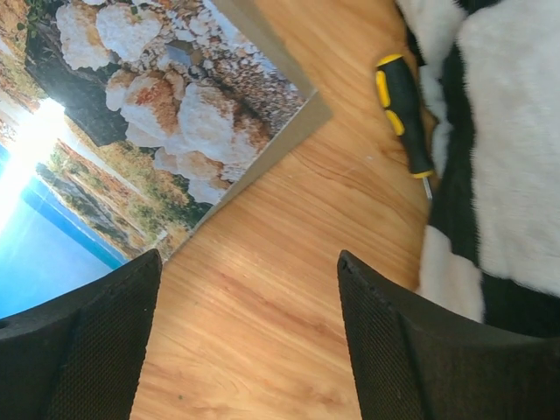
What is the distance between the camera and the surface at (56, 339)?
=> Close to 7.2 cm.
What is the distance between the camera and the surface at (491, 38)?
=> Close to 19.3 cm.
What is the distance between the camera and the surface at (387, 197)?
=> Close to 33.3 cm.
What is the distance between the camera and the surface at (72, 111)?
=> Close to 26.3 cm.
What is the distance between the camera and the surface at (501, 120)?
=> Close to 19.9 cm.
What is the distance between the camera and the surface at (9, 271)?
=> Close to 26.5 cm.
Is the surface at (429, 269) less than 69 cm out from the lens?
=> Yes
How much distance lies between the surface at (72, 111) and the surface at (56, 339), point to point?
=> Just about 23.9 cm.
